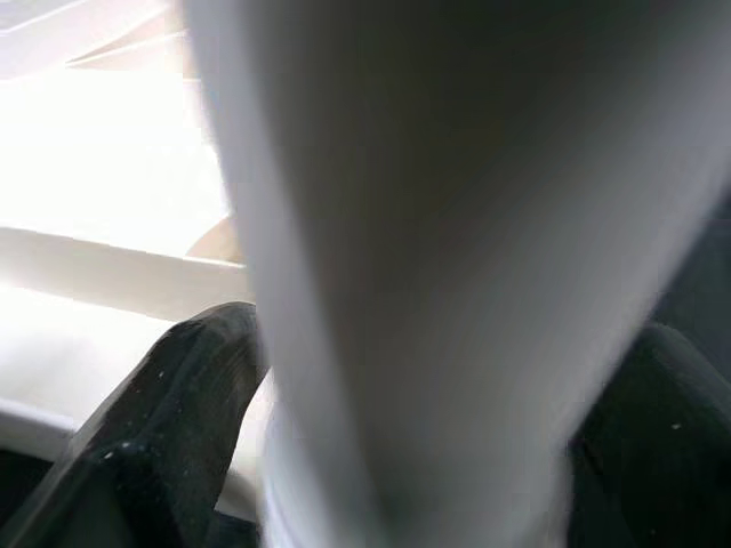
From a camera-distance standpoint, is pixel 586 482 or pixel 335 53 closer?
pixel 335 53

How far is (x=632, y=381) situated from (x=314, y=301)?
1.91 inches

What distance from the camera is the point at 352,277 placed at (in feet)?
0.175

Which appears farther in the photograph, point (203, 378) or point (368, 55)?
point (203, 378)

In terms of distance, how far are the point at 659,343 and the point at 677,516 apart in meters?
0.023

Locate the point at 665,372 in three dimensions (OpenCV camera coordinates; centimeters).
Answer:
(4.2, 1.5, 6.4)

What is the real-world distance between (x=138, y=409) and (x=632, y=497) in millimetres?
71

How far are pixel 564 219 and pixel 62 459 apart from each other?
0.213ft

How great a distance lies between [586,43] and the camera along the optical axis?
4.2 cm

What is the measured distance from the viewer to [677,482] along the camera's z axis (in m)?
0.061

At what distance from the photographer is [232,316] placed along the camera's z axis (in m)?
0.079

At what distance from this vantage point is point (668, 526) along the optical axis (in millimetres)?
62

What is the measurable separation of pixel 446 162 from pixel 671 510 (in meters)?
0.057

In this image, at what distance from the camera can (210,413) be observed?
6.9 centimetres

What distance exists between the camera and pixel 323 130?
0.143ft

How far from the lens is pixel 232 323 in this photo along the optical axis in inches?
3.05

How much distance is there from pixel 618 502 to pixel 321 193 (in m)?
0.065

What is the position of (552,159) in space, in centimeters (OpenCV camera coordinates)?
(1.9, -1.1, 4.6)

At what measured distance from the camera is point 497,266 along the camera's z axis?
0.051m

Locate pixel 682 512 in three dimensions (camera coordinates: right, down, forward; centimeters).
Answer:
(4.2, 3.2, 6.1)
